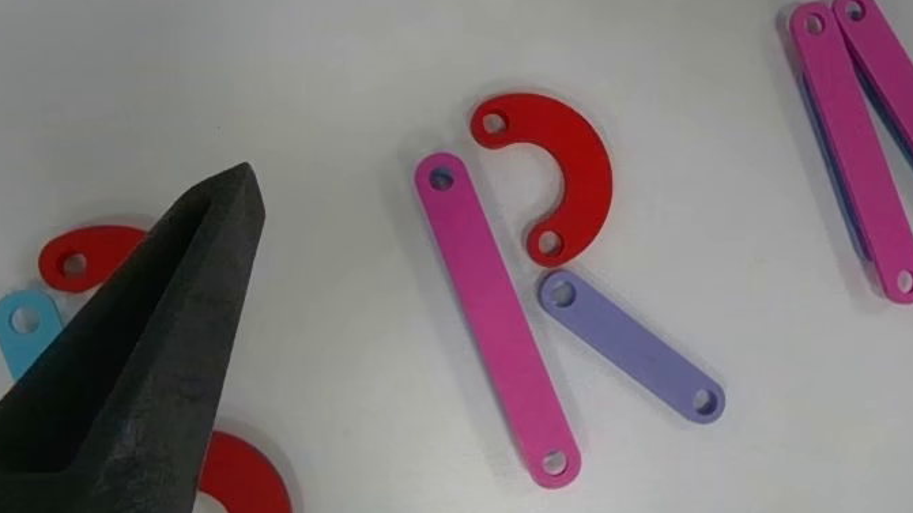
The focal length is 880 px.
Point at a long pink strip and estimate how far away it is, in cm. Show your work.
Location: (830, 76)
Edges: (804, 4), (909, 302)
Size in pixels = √((909 − 804)² + (302 − 4)²) = 316 px
Actual size ≈ 12.9 cm
Distance = focal length × actual size / size in pixels = 880 × 12.9 / 316 = 35.9 cm
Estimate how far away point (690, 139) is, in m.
0.36
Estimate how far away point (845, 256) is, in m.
0.37
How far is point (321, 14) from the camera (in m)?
0.33
